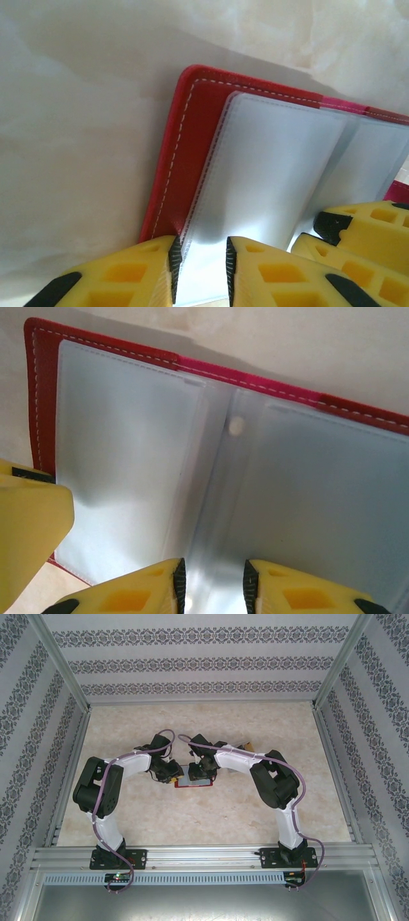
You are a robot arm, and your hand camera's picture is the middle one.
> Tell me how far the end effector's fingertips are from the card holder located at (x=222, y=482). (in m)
0.033 m.
